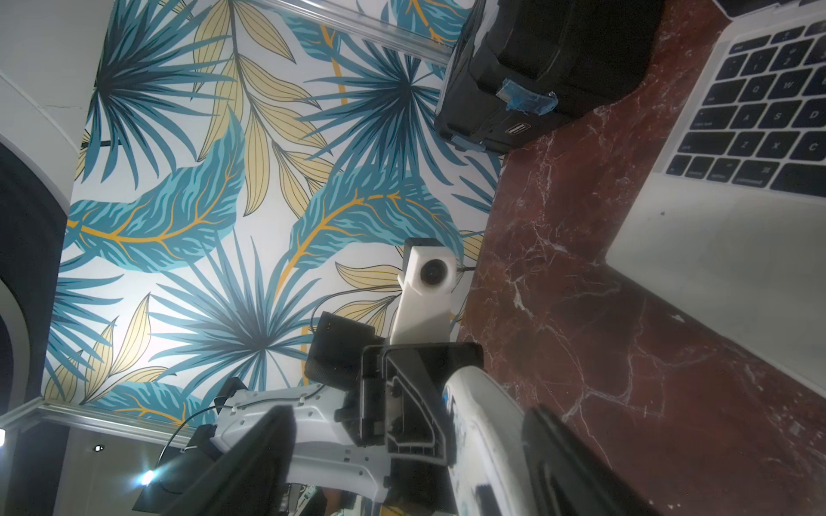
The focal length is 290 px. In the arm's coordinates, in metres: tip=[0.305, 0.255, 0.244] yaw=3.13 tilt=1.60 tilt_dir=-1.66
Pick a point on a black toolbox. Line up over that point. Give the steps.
Black toolbox: at (549, 58)
Spot straight below the gripper: (510, 446)
Offset right in the image ≈ 0.190 m
Offset up in the image ≈ 0.305 m
Image right, in the arm's axes = (cos(yaw), sin(yaw)) = (cos(3.13), sin(3.13)) = (-1.000, 0.012)
Image up, in the arm's axes = (-sin(yaw), cos(yaw)) = (-0.012, -1.000)
Move = offset right × image right + offset up × image up = 0.190 × (-1.000, 0.012) + 0.305 × (-0.012, -1.000) = (-0.194, -0.303) m
Target = tip + move = (0.305, 0.255) + (-0.194, -0.303) = (0.111, -0.048) m
Length of the move = √((-0.194)² + (-0.303)²) = 0.360 m
Lined up before the move (within 0.02 m)? 0.360 ≥ 0.02, so no
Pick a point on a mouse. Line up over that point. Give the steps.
Mouse: at (483, 425)
Spot straight below the gripper: (510, 446)
Offset right in the image ≈ -0.008 m
Offset up in the image ≈ 0.014 m
Image right, in the arm's axes = (cos(yaw), sin(yaw)) = (cos(3.13), sin(3.13)) = (-1.000, 0.012)
Image up, in the arm's axes = (-sin(yaw), cos(yaw)) = (-0.012, -1.000)
Move = offset right × image right + offset up × image up = -0.008 × (-1.000, 0.012) + 0.014 × (-0.012, -1.000) = (0.008, -0.014) m
Target = tip + move = (0.305, 0.255) + (0.008, -0.014) = (0.313, 0.241) m
Length of the move = √(0.008² + (-0.014)²) = 0.016 m
Lined up before the move (within 0.02 m)? 0.016 < 0.02, so yes
